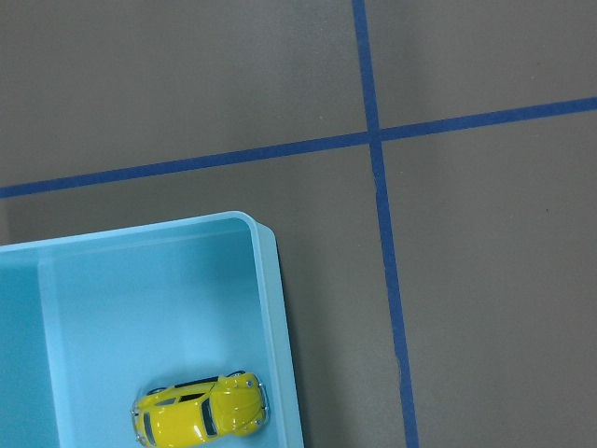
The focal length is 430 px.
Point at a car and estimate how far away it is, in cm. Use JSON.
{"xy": [187, 414], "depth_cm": 33.8}
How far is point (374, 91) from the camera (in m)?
0.369
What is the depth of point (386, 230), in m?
0.367
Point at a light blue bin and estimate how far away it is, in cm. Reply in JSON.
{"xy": [113, 315], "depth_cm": 39.2}
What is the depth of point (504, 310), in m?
0.355
